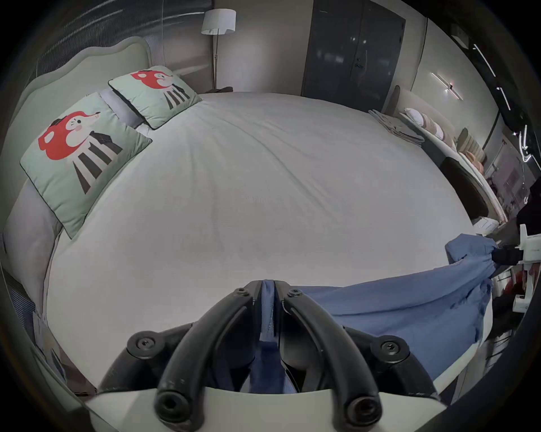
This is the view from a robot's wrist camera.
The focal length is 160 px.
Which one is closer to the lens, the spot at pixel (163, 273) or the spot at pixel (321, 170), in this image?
The spot at pixel (163, 273).

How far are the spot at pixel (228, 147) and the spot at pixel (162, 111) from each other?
18.7 inches.

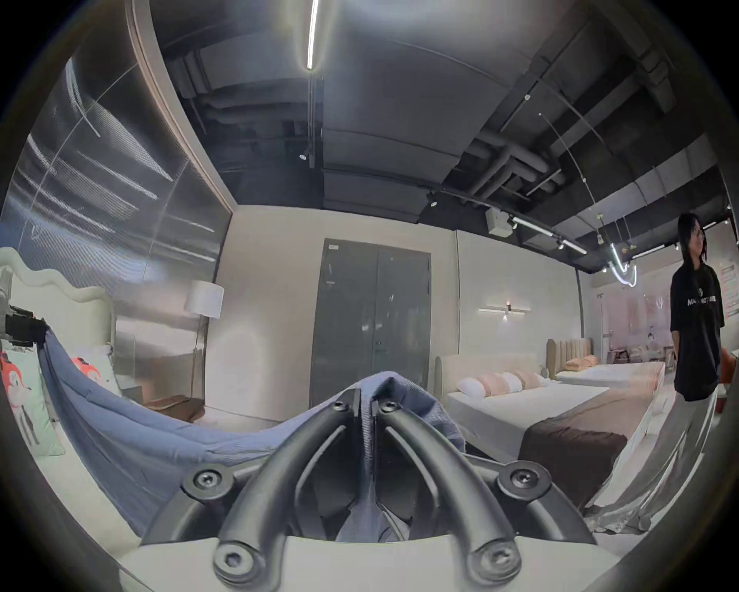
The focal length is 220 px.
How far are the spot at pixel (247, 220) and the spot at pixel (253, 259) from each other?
24.3 inches.

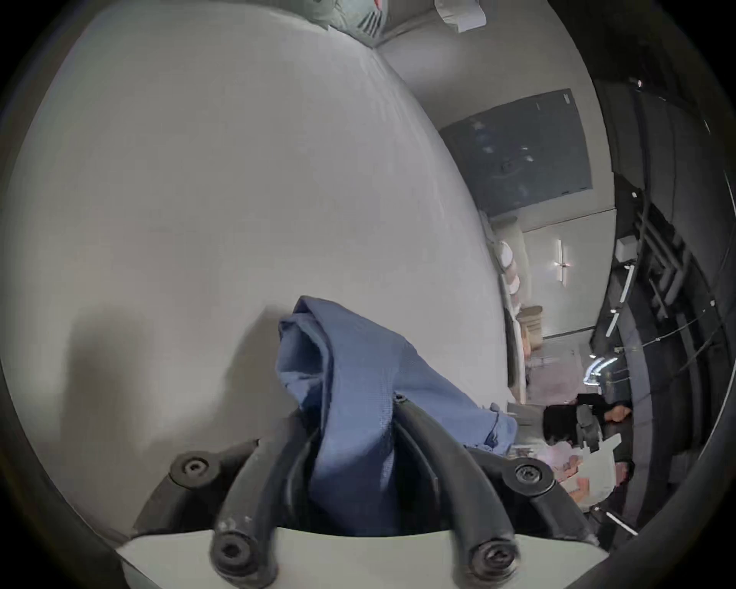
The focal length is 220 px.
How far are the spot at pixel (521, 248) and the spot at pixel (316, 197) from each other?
138.9 inches.

